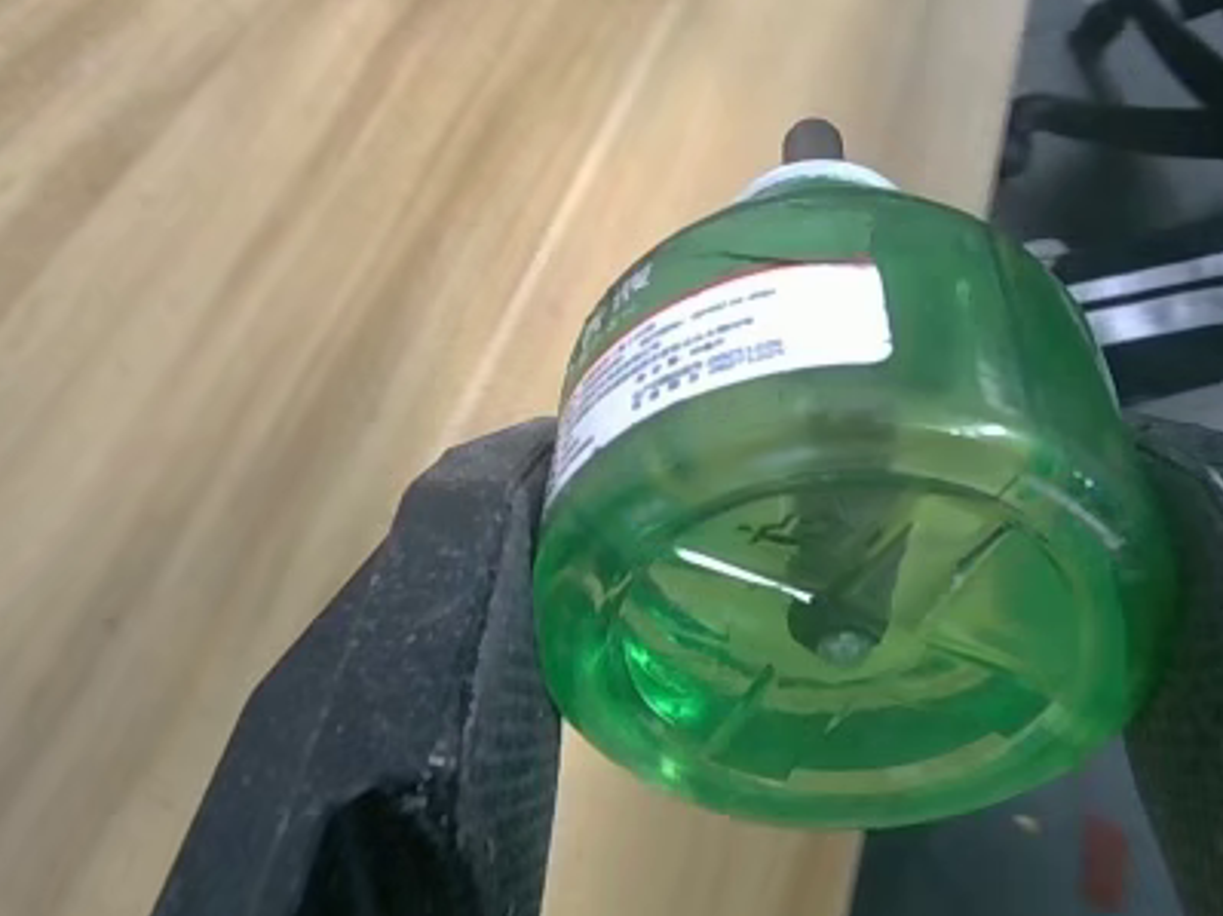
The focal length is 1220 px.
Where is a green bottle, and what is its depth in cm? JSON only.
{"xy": [856, 574], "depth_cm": 7.6}
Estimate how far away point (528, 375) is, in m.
0.239
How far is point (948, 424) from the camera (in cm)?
7.0
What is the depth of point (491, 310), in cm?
24.6
